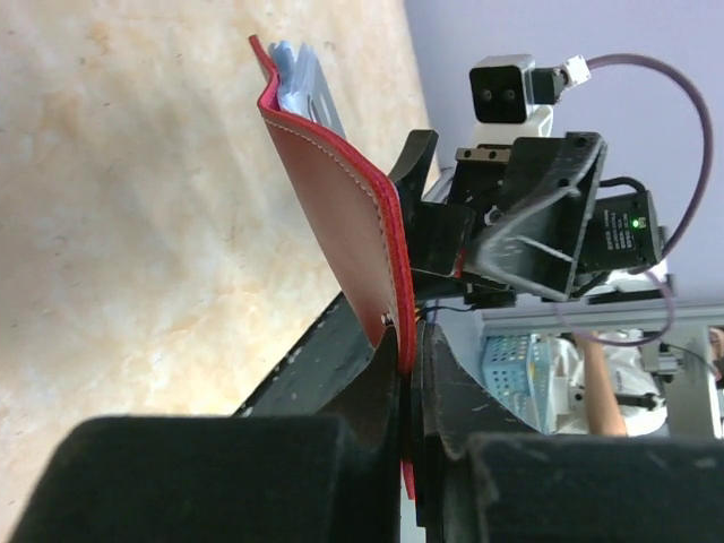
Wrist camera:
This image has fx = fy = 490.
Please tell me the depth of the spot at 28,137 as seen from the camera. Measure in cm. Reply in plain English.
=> Seen from the camera, the spot at 28,137 lies at a depth of 21.1 cm.
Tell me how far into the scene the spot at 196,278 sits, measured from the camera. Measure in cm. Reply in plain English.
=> Along the camera's viewing axis, the spot at 196,278 is 28.4 cm out.
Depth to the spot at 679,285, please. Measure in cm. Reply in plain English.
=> Relative to the camera, the spot at 679,285 sits at a depth of 74.7 cm.
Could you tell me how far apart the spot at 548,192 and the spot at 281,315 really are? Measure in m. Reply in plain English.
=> The distance from the spot at 548,192 to the spot at 281,315 is 0.198 m.
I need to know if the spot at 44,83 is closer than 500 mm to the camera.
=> yes
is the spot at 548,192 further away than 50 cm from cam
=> no
